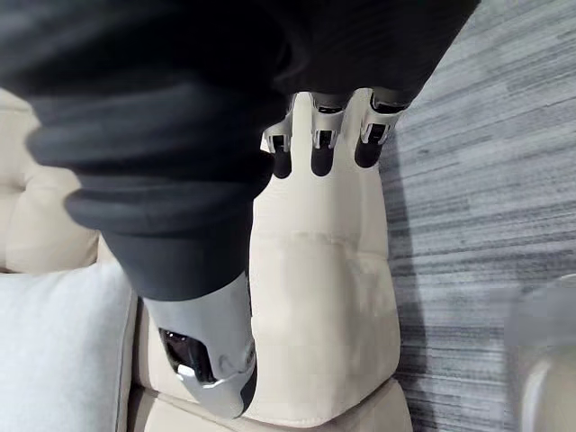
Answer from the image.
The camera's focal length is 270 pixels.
Work out how far pixel 446,25 is from the camera's viewpoint. Answer in inches.

The camera is 2.8 in from pixel 446,25.

I'm wondering how far pixel 205,366 is from the cream upholstered sofa at 315,296. Answer in inches.

Around 11.7 in.

Say whether pixel 314,335 is located less than 6 in from the camera that shot this.

Nope

